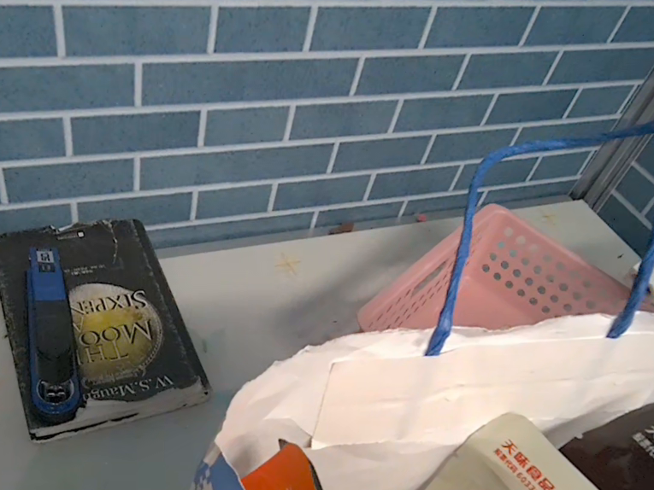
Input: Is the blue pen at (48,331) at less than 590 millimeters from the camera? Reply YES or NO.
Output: YES
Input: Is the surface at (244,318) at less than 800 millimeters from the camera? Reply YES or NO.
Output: YES
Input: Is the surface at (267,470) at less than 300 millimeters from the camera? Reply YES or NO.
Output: YES
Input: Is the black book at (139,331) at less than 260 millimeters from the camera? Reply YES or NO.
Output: NO
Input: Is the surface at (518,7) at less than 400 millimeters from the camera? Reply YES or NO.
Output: NO
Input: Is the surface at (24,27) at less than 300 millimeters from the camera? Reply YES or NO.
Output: NO
